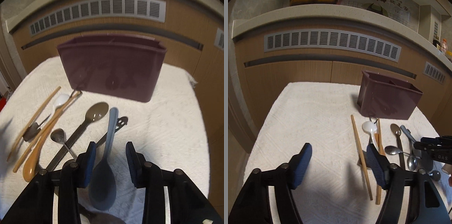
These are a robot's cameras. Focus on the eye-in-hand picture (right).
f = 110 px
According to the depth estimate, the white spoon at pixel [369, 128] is 244 millimetres from the camera.
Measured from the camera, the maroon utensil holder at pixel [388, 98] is 247 millimetres away.
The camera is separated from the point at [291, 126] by 219 millimetres.
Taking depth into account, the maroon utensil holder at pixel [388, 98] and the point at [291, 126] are 242 millimetres apart.
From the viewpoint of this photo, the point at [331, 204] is 110 millimetres away.
